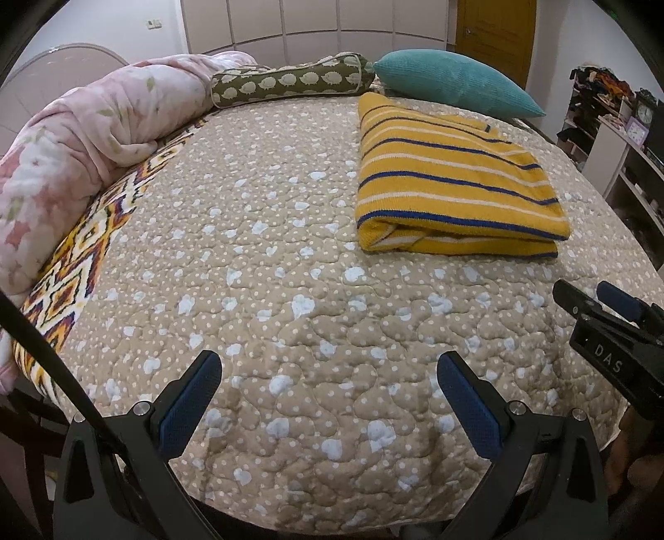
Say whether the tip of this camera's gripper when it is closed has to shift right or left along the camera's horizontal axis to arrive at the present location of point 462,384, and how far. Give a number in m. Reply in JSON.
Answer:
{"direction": "right", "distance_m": 0.052}

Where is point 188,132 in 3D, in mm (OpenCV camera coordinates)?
(-345, -360, 483)

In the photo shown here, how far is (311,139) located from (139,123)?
15.60 inches

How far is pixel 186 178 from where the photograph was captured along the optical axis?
0.312 metres

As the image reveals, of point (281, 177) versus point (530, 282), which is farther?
point (281, 177)

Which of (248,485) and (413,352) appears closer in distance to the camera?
(248,485)

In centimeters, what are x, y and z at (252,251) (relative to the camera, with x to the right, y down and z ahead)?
(-6.6, -2.4, 21.5)

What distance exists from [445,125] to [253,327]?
0.272 metres

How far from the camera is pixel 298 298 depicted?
0.605 feet

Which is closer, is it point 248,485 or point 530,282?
point 248,485

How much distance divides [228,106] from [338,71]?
1.005 ft

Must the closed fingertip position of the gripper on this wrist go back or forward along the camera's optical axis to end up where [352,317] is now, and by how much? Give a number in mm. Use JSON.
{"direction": "forward", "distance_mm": 41}

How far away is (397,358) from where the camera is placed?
0.152 meters

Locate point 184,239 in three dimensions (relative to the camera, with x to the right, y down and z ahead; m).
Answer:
(-0.150, -0.041, 0.234)

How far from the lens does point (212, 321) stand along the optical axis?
175 mm

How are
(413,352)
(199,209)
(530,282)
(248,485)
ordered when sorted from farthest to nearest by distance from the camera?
(199,209) > (530,282) > (413,352) > (248,485)

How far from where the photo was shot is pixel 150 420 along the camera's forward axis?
0.059m

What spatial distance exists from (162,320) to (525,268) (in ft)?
1.042

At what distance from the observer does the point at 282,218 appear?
239 millimetres

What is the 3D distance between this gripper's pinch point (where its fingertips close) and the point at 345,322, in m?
0.041

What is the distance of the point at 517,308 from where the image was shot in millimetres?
163

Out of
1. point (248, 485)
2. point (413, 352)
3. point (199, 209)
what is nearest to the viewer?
point (248, 485)

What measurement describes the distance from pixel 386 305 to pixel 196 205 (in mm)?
245

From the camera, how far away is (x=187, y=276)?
0.668ft

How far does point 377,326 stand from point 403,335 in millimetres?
19

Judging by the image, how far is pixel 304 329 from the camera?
0.168m

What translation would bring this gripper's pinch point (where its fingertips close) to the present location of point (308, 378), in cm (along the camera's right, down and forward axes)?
(-1.2, 2.5, 1.7)
